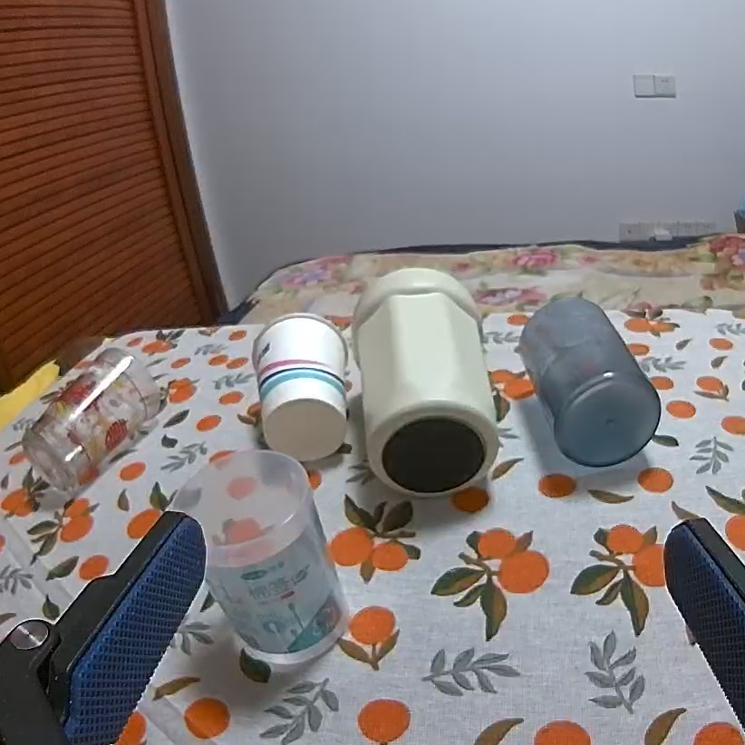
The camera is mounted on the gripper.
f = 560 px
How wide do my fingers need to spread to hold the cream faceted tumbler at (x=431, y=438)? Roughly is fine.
7 cm

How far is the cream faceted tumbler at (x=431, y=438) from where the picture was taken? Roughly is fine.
28 cm

